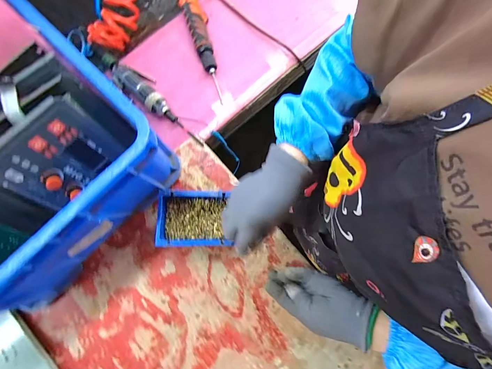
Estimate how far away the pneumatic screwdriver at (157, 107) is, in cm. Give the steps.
Edges: (110, 72), (203, 144)
Actual span across the line of sight: about 25.5 cm
Span in the image = sqrt((203 - 110)^2 + (144 - 72)^2) = 118 px
Focal length: about 260 px
Depth = focal length * actual span / span in the image = 260 * 25.5 / 118 = 56.2 cm
